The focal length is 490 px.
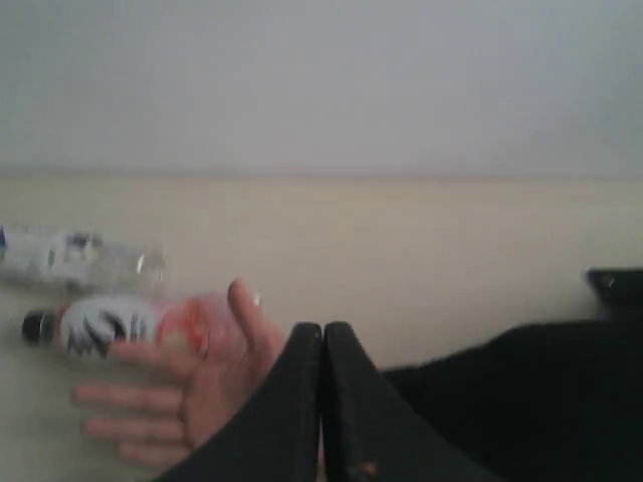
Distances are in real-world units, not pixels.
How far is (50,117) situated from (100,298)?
0.272 m

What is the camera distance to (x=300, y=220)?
587 millimetres

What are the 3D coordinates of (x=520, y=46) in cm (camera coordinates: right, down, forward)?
(19.5, -17.0, 48.6)

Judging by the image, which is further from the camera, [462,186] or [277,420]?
[462,186]

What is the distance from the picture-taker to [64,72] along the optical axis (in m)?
0.538

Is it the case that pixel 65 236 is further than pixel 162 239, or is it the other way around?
pixel 162 239

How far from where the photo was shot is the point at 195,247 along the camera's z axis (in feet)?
1.846

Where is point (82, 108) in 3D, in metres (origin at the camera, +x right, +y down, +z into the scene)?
(-0.274, -0.130, 0.577)

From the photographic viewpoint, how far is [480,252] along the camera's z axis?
1.777 feet

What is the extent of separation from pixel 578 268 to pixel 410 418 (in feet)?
1.683

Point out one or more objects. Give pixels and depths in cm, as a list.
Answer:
- pink-tinted bottle (111, 328): 42.1 cm

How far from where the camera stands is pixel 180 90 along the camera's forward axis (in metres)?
0.548

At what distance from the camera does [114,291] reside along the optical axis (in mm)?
484

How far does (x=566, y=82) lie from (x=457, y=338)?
0.940 ft

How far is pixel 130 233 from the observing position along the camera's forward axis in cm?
58.1

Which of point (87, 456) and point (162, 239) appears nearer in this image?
point (87, 456)

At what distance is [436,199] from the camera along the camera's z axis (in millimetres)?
605

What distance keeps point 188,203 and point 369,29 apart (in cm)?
29.9
